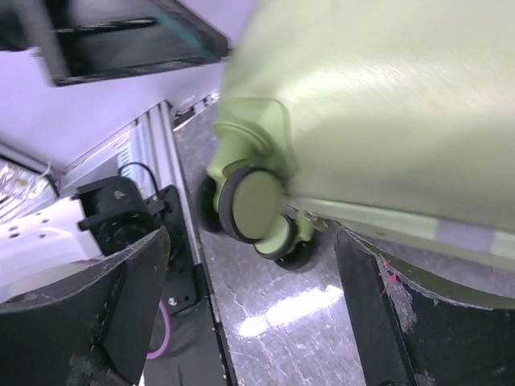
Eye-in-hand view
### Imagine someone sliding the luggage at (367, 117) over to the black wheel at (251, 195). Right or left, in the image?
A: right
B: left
B

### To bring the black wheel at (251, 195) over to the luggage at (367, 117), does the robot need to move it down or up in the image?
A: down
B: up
B

